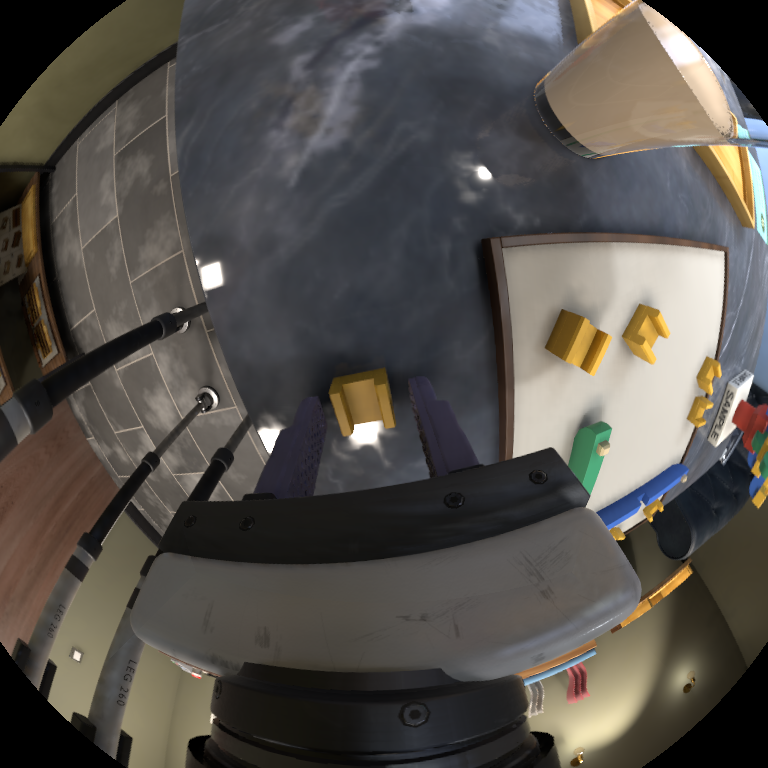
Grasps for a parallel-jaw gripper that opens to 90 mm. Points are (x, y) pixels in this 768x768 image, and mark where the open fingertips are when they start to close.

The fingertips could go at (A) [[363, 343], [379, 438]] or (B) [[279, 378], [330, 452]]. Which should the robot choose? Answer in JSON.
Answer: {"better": "A", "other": "misses"}

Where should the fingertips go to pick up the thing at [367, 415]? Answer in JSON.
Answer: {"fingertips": [[320, 404], [410, 387]]}

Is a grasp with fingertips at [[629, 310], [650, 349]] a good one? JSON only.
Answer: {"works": true}

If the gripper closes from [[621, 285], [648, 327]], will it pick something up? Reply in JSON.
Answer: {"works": false, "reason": "finger_hits_object"}

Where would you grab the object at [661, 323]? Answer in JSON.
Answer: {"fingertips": [[622, 359], [656, 306]]}

